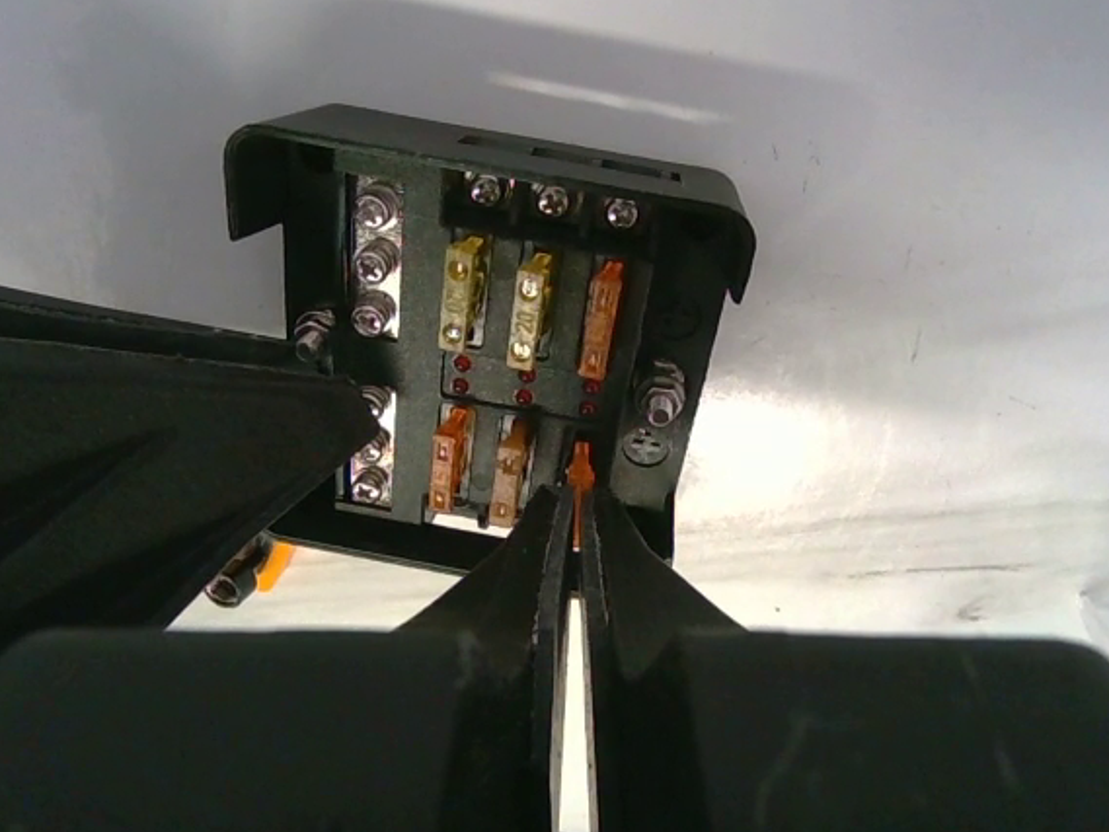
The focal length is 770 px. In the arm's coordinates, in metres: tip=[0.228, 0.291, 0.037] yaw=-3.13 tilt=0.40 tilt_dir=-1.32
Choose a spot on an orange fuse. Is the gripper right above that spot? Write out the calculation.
Orange fuse: pixel (579, 468)
Spot straight below the gripper: (567, 476)
Error right in the picture ≈ 0.002 m
Error up in the picture ≈ 0.003 m
Picture right, in the arm's axes = (cos(yaw), sin(yaw)) = (cos(-3.13), sin(-3.13)) = (-1.000, -0.012)
Picture up, in the arm's axes = (-sin(yaw), cos(yaw)) = (0.012, -1.000)
Move = error right × picture right + error up × picture up = 0.002 × (-1.000, -0.012) + 0.003 × (0.012, -1.000) = (-0.002, -0.003) m
New position = tip + move = (0.228, 0.291) + (-0.002, -0.003) = (0.226, 0.288) m
Length of the move = √((-0.002)² + (-0.003)²) = 0.004 m
Lined up (within 0.02 m)? 0.004 < 0.02, so yes
